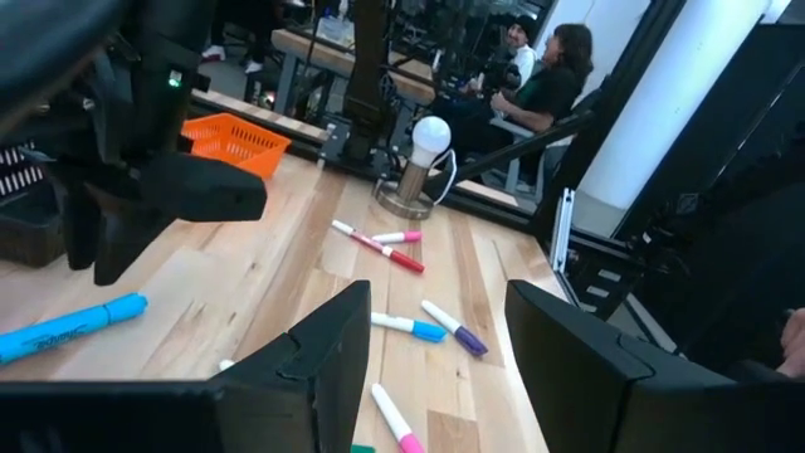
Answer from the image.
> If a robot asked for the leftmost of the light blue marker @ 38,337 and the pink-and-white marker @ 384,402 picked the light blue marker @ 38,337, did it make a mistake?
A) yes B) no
B)
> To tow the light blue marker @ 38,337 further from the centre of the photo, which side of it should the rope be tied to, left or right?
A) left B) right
A)
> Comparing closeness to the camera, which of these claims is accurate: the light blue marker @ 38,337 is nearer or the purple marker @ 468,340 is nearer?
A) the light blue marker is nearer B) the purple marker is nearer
A)
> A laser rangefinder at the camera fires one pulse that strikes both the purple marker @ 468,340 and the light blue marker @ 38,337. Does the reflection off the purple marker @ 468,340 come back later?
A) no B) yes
B)
